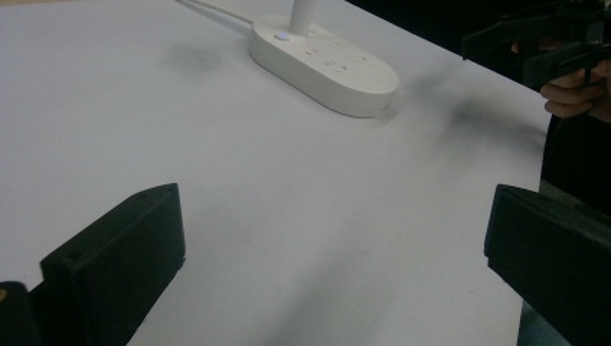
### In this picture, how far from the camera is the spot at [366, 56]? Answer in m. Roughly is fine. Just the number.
0.35

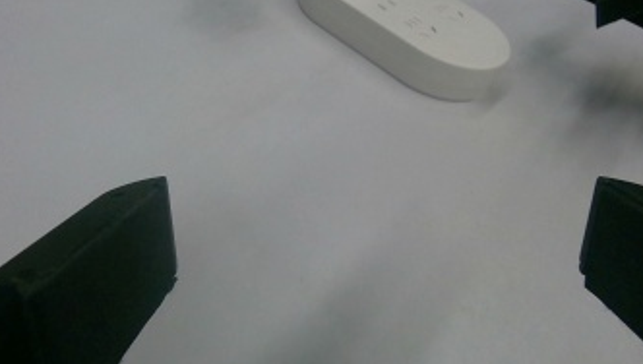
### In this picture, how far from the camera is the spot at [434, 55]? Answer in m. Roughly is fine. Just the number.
0.27

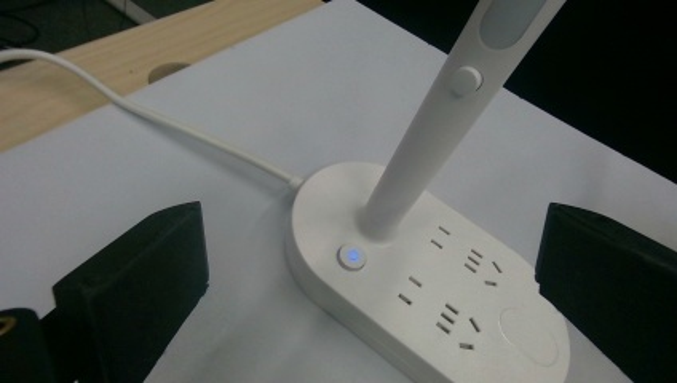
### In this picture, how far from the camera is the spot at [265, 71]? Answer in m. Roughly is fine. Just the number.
0.32

